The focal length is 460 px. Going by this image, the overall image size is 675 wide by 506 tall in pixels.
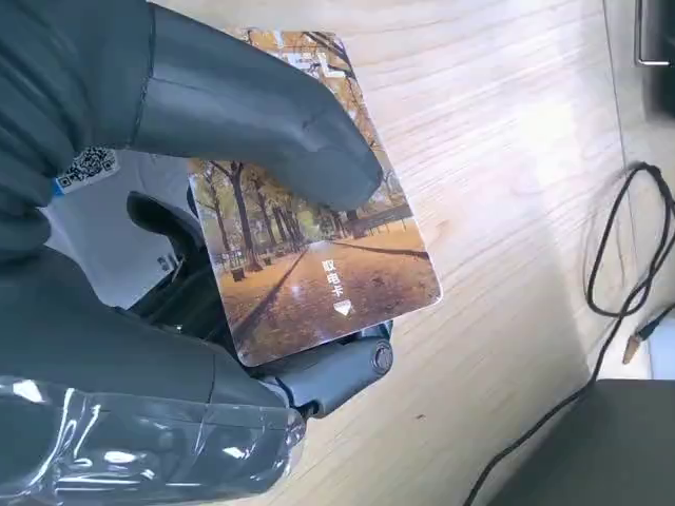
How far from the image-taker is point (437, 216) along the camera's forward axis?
310 millimetres

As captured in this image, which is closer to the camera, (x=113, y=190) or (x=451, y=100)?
(x=113, y=190)

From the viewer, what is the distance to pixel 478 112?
322 millimetres

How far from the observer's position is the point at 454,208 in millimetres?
318

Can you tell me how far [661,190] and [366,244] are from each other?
513 millimetres

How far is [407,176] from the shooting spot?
11.55 inches

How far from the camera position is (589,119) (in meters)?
0.40

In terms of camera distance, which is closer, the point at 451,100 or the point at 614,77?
the point at 451,100

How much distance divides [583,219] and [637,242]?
11.6cm

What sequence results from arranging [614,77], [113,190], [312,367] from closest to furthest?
[312,367], [113,190], [614,77]

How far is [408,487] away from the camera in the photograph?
0.31 metres

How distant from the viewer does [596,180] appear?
1.370 ft

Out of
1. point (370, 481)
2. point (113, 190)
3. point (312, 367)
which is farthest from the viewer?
point (370, 481)

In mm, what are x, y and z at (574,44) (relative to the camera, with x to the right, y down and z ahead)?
(200, -176, 374)

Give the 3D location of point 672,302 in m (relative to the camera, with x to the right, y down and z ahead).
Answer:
(0.420, 0.062, 0.546)

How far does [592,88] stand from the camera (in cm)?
39.6

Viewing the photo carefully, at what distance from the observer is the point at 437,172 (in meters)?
0.31

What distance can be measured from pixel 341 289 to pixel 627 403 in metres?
0.38

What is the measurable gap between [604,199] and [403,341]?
0.901 feet

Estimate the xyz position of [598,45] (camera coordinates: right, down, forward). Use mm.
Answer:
(233, -185, 393)

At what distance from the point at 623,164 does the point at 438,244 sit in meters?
0.27

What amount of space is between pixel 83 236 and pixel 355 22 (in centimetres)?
18.3
